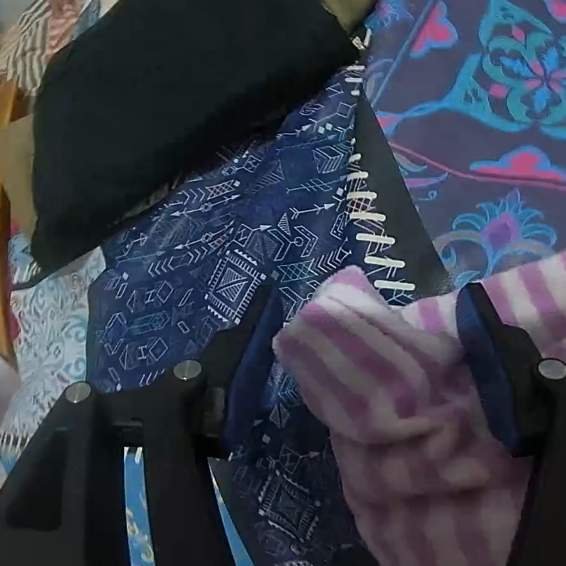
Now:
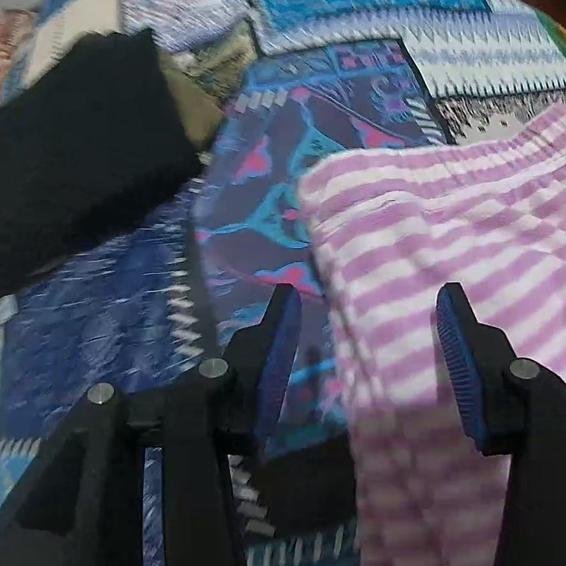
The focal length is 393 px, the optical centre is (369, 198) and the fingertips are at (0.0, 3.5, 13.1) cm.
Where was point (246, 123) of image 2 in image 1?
out of view
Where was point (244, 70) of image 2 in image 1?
out of view
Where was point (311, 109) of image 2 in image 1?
out of view
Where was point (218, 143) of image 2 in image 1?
[377, 18]
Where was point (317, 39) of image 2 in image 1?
out of view
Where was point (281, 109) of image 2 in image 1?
out of view
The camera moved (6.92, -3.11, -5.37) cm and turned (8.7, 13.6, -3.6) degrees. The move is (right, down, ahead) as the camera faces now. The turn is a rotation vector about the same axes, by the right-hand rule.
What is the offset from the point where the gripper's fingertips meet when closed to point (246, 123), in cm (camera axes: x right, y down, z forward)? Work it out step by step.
Match in image 1: out of view, so can't triangulate
Depth by eye ~ 26.5 cm
Right of the camera ~ -8.7 cm
Down from the camera ~ -5.3 cm
Offset = (right, down, depth) - fingertips = (-8.7, -5.3, 26.5) - (0.0, 3.5, 13.1) = (-8.7, -8.8, 13.4) cm
Would closing now pinch that exact spot? no
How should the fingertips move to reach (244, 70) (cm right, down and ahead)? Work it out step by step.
Match in image 1: out of view, so can't triangulate
Depth by eye ~ 29.2 cm
Right of the camera ~ -10.0 cm
Down from the camera ~ -10.2 cm
Offset = (right, down, depth) - fingertips = (-10.0, -10.2, 29.2) - (0.0, 3.5, 13.1) = (-10.0, -13.7, 16.1) cm
Would closing now pinch that exact spot? no
